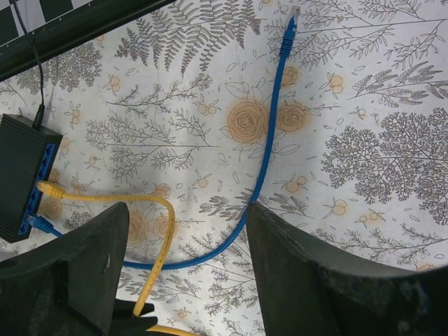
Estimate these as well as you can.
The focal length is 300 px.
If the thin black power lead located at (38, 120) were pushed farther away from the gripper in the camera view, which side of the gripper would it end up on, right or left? left
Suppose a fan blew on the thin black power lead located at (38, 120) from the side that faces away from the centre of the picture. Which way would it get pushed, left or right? right
